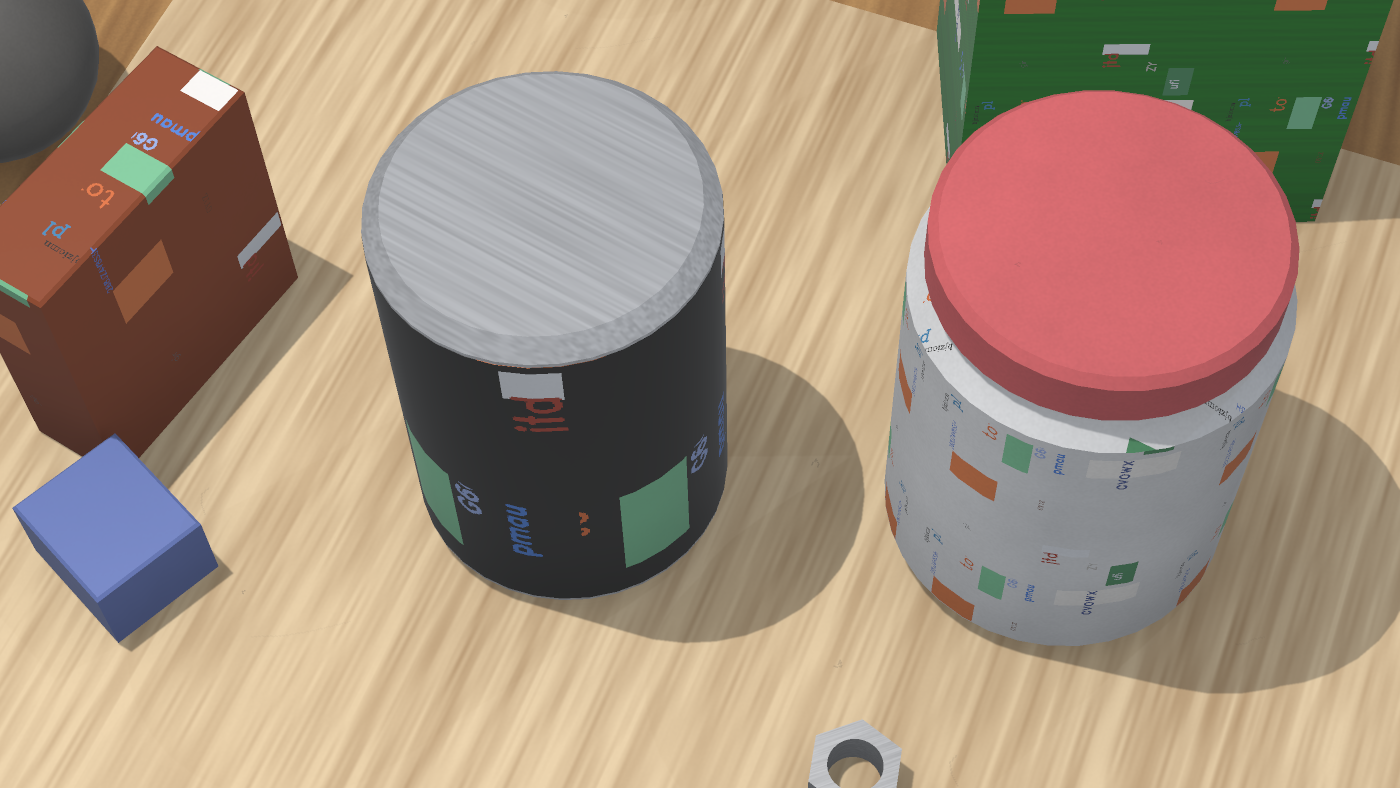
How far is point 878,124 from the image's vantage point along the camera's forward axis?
616 mm

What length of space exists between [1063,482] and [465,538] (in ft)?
0.469

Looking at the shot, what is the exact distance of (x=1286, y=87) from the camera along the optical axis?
21.65 inches

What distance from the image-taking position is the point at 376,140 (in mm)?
616

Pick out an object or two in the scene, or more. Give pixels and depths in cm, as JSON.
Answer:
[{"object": "block", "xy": [116, 537], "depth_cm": 52.9}, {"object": "can", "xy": [556, 328], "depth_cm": 45.2}]

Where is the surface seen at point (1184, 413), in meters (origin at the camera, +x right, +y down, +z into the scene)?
(0.095, 0.004, 0.454)

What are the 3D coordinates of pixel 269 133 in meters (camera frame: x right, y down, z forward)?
(-0.115, -0.070, 0.618)

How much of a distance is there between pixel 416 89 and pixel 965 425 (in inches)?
8.75

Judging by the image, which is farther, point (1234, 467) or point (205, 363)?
point (205, 363)

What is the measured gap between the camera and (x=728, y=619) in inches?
21.26

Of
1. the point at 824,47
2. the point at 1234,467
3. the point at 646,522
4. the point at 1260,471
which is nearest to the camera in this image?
the point at 1234,467

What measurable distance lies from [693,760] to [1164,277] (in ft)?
0.513

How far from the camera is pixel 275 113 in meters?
0.621

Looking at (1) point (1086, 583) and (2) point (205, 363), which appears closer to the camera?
(1) point (1086, 583)

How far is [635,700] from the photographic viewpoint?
52.9 centimetres

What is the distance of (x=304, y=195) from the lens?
60.7cm

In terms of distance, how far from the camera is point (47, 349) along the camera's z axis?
0.517m

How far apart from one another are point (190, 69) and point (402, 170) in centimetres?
8.6
